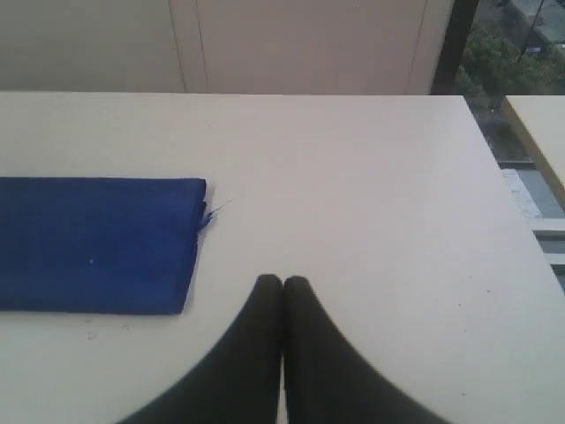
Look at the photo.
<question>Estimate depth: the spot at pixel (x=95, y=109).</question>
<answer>Roughly 0.694 meters.</answer>
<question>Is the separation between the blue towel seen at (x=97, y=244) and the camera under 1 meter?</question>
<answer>Yes.</answer>
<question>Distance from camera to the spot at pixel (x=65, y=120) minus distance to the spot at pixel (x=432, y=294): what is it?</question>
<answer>Roughly 0.236 meters.</answer>
